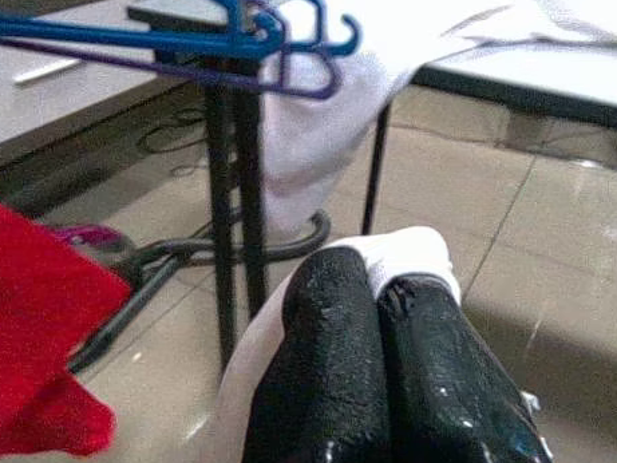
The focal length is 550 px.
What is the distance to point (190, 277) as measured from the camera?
1242 millimetres

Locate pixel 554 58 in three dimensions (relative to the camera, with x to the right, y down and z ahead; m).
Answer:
(0.224, -0.158, 0.485)

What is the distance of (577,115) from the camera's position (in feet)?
1.381

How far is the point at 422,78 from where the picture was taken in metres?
0.459

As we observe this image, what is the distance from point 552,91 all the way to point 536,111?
0.063ft

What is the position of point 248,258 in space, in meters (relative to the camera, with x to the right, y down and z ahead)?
(-0.057, 0.026, 0.517)

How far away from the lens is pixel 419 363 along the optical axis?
0.063 m

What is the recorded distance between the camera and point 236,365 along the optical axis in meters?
0.111

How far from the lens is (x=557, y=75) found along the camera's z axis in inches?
17.74

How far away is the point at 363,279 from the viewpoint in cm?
8.1

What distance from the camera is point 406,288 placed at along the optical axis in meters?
0.079

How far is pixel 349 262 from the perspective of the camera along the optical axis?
0.084 m

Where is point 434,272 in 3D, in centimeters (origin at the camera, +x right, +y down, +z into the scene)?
(2.0, 0.6, 8.5)

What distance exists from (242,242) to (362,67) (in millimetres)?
189

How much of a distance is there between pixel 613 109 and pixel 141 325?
0.979m

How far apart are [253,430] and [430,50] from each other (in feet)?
1.471

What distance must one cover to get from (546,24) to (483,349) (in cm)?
53.8

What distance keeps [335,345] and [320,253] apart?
27mm
